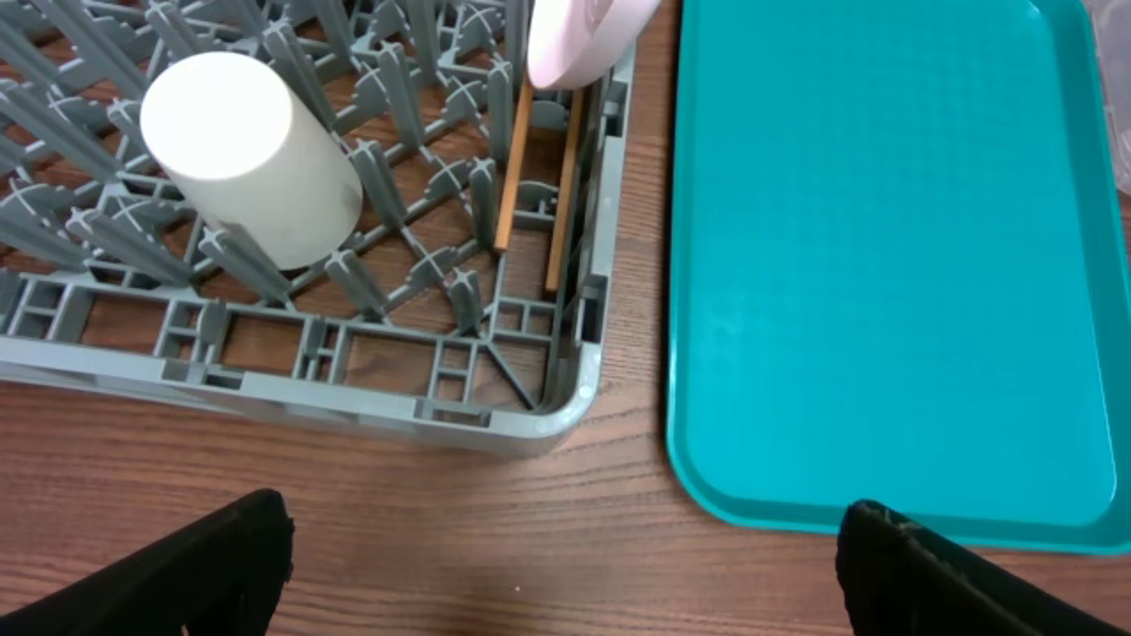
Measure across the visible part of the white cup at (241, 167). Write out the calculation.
Actual size ≈ 6.2 cm
Edges: (197, 210), (306, 107)
Size in pixels = √((306 - 197)² + (210 - 107)²) = 150 px
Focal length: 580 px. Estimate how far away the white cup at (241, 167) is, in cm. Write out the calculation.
Distance from the camera = focal length × actual size / size in pixels = 580 × 6.2 / 150 = 24.0 cm
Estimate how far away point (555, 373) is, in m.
0.287
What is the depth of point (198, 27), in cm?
34.0
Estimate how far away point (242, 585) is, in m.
0.082
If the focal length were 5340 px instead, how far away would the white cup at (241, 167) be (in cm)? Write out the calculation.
Distance from the camera = focal length × actual size / size in pixels = 5340 × 6.2 / 150 = 220.7 cm
